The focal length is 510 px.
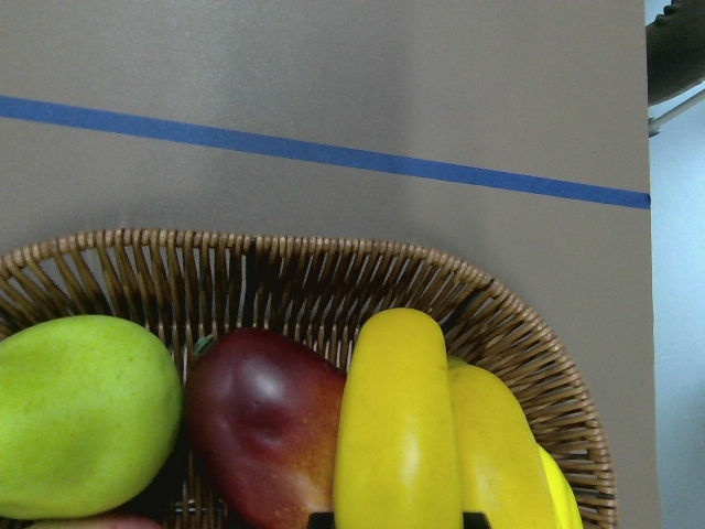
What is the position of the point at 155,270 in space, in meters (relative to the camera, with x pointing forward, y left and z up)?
(0.206, 0.080, -0.003)

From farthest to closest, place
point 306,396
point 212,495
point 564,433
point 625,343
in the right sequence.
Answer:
point 625,343, point 564,433, point 212,495, point 306,396

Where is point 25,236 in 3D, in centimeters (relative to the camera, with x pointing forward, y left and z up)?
(22.5, 14.5, 1.2)

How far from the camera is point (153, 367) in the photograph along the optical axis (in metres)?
0.18

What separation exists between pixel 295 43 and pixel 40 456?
217 millimetres

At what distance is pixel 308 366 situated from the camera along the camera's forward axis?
187 millimetres

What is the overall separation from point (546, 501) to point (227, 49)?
24.2 cm

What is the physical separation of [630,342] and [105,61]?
1.033 ft

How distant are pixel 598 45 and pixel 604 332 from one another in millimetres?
175

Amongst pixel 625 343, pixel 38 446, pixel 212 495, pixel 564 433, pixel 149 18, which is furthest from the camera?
pixel 625 343

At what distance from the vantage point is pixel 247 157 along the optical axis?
253 millimetres

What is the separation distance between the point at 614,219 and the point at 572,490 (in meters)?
0.16

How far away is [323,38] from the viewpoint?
27.0 cm

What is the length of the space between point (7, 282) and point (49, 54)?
116 mm

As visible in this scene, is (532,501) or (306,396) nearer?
(532,501)

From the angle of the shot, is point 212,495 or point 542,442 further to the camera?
point 542,442

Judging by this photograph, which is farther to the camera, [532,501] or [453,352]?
[453,352]

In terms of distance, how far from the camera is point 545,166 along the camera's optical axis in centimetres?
29.1

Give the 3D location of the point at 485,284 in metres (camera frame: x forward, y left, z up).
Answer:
(0.223, -0.058, -0.010)

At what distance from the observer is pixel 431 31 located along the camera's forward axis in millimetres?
286

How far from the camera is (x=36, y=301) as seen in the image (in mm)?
200

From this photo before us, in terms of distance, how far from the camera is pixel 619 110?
1.013ft

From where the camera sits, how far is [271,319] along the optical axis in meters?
0.23
